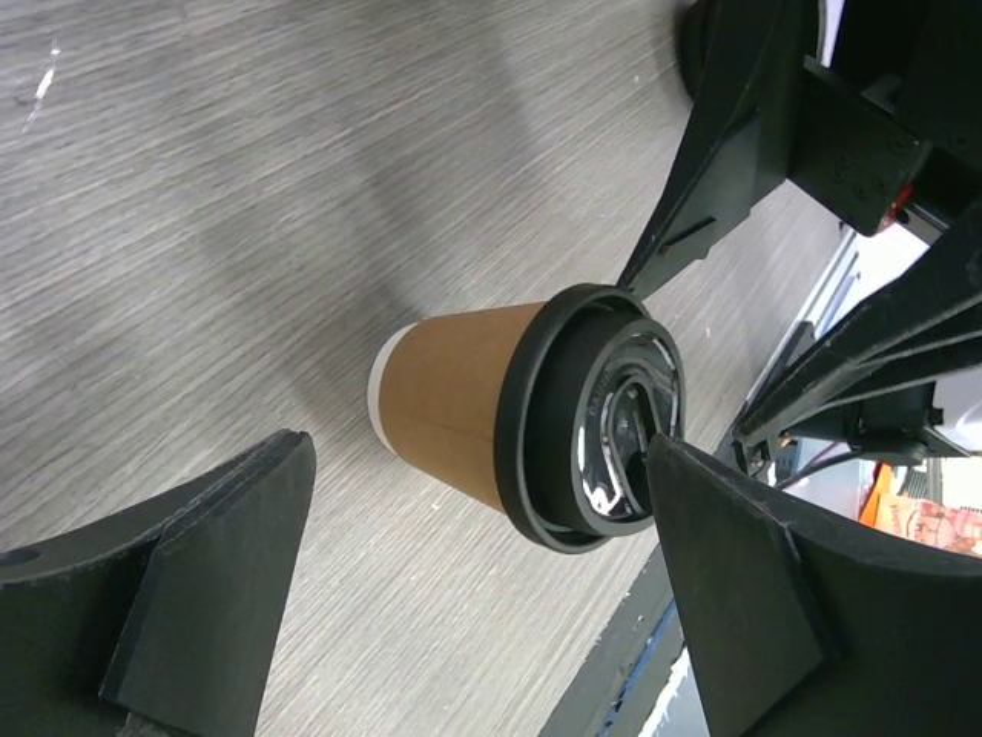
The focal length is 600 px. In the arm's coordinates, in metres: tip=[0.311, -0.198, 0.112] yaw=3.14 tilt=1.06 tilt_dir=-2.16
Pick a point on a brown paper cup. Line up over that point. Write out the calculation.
Brown paper cup: pixel (453, 410)
Going straight down, the gripper lands at: (289, 410)
Offset right in the picture ≈ 0.024 m
Offset up in the picture ≈ 0.003 m
Picture right, in the arm's axes = (cos(yaw), sin(yaw)) = (cos(3.14), sin(3.14)) = (-1.000, 0.002)
Picture up, in the arm's axes = (-sin(yaw), cos(yaw)) = (-0.002, -1.000)
Move = offset right × picture right + offset up × picture up = 0.024 × (-1.000, 0.002) + 0.003 × (-0.002, -1.000) = (-0.024, -0.003) m
Target = tip + move = (0.311, -0.198) + (-0.024, -0.003) = (0.287, -0.201) m
Distance to move = √((-0.024)² + (-0.003)²) = 0.024 m
Lined up already (within 0.02 m)? 0.024 ≥ 0.02, so no
